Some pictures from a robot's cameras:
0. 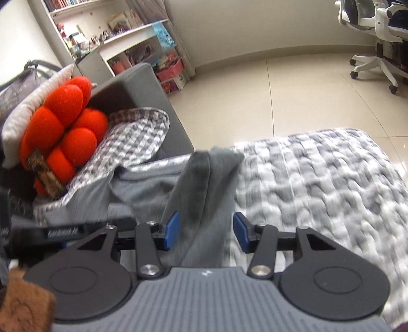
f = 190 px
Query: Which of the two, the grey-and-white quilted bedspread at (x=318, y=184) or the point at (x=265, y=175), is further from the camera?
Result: point at (x=265, y=175)
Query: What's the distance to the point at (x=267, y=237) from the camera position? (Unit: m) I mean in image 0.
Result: 0.083
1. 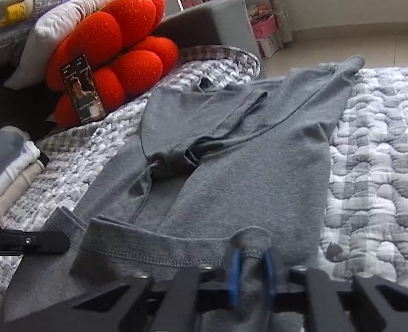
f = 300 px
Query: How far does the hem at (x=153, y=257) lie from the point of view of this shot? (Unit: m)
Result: 0.161
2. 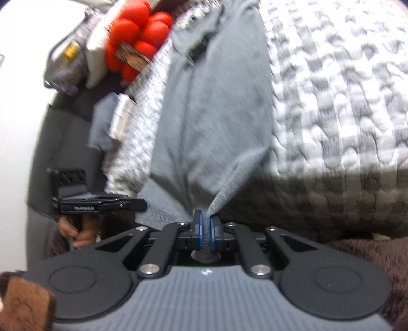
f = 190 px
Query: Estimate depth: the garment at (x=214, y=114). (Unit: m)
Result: 0.240
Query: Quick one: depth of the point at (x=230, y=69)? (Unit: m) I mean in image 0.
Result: 1.656
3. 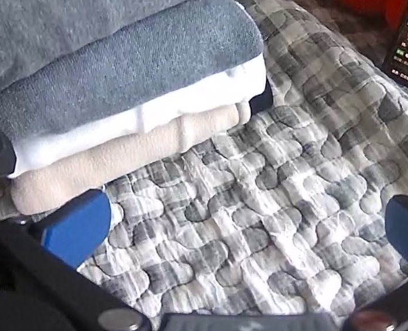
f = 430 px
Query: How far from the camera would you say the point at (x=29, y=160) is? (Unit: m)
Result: 0.221
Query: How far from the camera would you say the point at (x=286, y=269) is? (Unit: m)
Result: 0.232
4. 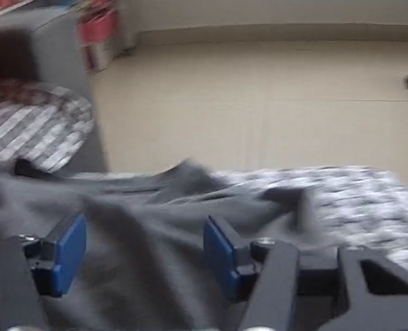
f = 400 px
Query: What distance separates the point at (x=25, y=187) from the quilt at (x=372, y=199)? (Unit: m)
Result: 0.324
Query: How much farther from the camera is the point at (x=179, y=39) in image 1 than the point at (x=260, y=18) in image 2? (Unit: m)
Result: 0.552
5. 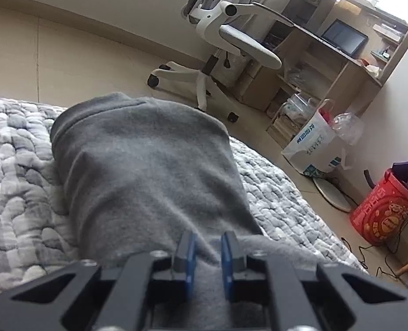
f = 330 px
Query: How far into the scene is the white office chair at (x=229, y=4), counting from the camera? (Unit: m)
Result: 1.327
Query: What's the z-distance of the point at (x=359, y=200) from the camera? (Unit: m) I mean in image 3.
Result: 0.254
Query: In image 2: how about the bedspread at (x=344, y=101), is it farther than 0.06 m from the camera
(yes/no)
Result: Yes.
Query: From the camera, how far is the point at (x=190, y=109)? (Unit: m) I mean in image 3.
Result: 0.244
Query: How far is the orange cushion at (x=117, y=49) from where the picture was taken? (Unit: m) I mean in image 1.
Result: 0.646
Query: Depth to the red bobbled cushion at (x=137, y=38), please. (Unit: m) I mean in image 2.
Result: 0.622
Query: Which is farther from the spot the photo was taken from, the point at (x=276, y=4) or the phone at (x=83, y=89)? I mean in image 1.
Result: point at (x=276, y=4)
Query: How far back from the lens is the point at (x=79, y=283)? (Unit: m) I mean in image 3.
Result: 0.072
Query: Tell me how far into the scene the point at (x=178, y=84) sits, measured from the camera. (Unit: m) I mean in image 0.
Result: 1.665
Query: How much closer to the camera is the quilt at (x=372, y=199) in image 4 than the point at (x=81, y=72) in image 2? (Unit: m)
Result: 0.362
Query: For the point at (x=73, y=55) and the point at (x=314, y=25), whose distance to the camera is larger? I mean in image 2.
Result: point at (x=73, y=55)
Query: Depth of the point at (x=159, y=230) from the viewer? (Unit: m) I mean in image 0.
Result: 0.102
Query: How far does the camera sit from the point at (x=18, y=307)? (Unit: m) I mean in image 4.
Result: 0.064
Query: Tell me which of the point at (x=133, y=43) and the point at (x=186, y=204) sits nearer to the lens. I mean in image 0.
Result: point at (x=186, y=204)
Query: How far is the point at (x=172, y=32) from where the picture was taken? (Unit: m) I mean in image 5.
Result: 2.139
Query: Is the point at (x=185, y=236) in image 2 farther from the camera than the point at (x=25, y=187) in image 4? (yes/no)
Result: No.
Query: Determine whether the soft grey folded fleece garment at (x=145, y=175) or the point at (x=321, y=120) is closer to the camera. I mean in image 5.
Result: soft grey folded fleece garment at (x=145, y=175)
